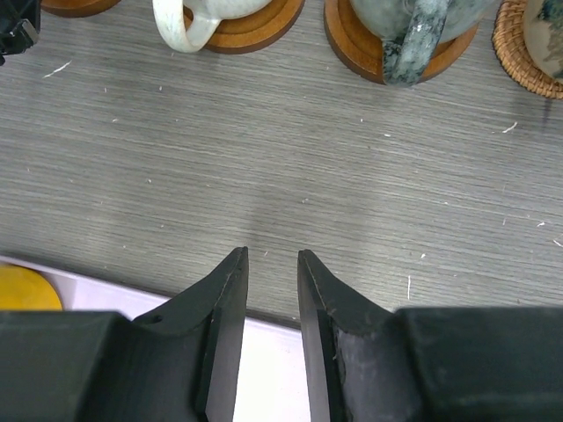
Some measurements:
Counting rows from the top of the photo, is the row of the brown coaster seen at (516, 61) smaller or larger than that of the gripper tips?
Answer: The row number is smaller for the brown coaster seen at (516, 61).
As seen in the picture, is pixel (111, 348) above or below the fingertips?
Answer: In the picture, pixel (111, 348) is below the fingertips.
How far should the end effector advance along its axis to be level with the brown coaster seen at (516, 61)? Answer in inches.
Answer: Still 6.2 inches.
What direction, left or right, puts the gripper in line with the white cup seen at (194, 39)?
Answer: Should be left.
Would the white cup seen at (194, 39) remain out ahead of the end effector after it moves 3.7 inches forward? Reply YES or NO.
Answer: YES
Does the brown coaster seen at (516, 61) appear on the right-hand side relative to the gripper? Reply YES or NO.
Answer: YES
